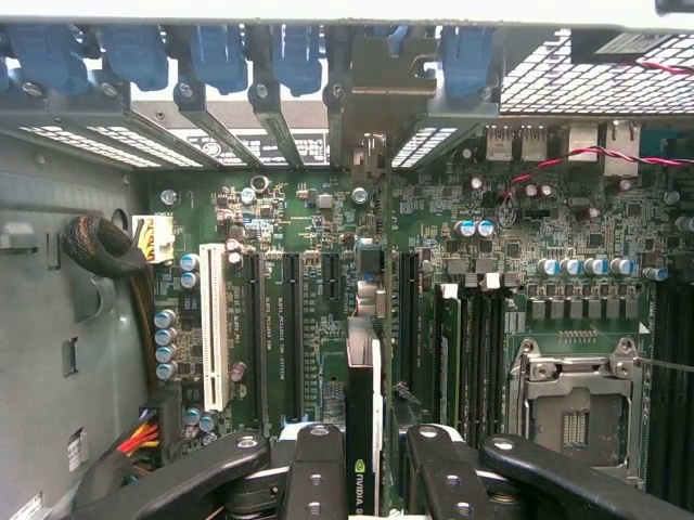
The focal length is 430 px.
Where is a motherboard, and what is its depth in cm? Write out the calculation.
Location: (500, 291)
Edges: (157, 351), (654, 302)
Size in the image = sqrt((654 - 157)^2 + (351 - 302)^2) = 499 px
Real size ≈ 27.2 cm
Distance = focal length * real size / size in the image = 430 * 27.2 / 499 = 23.4 cm
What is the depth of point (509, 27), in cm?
7.8
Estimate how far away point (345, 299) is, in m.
0.230
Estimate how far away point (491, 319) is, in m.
0.230
